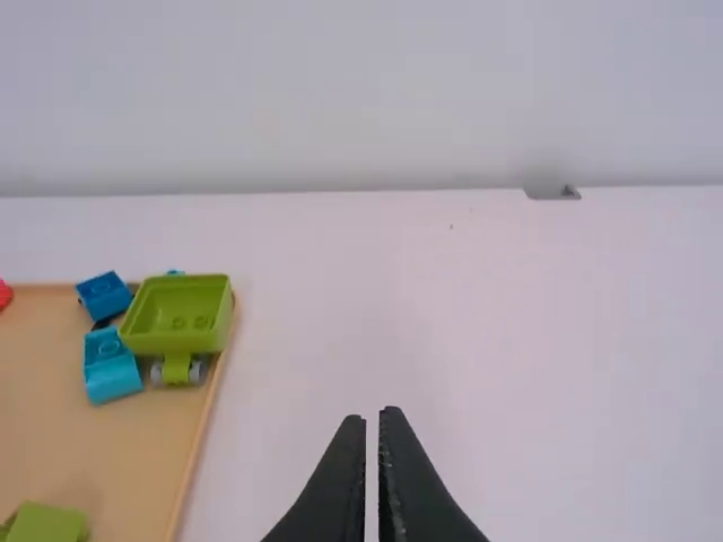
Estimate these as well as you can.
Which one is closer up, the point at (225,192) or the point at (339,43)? the point at (339,43)
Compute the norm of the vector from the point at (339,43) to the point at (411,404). 15.2 inches
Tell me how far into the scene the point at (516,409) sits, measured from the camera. 11.6 inches
